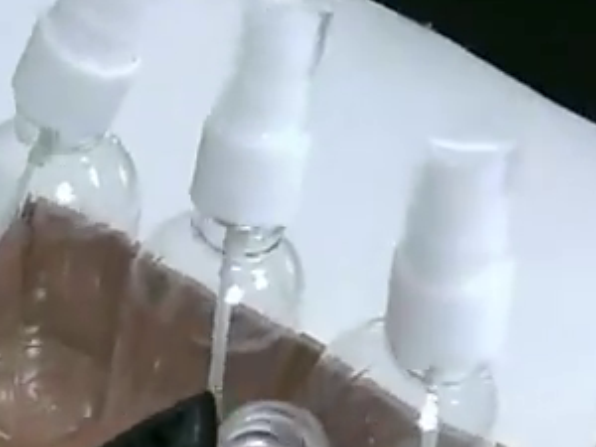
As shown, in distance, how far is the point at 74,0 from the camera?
0.593 ft

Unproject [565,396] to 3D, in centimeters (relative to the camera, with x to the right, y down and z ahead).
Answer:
(10.1, 6.5, 33.7)

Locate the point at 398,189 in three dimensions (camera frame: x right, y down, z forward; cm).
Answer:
(4.7, -1.6, 42.0)

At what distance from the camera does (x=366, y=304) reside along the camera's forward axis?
1.166 feet

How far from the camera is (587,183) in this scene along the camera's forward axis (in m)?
0.45

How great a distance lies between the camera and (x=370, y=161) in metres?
0.43

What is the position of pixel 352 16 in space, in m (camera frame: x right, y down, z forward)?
(0.032, -0.121, 0.538)

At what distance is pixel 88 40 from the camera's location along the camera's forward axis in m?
0.18

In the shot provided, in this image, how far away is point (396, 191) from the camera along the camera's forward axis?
0.42m

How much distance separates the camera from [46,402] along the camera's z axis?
0.899 feet

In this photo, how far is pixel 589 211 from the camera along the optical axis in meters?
0.43

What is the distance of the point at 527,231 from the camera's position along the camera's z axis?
414 millimetres
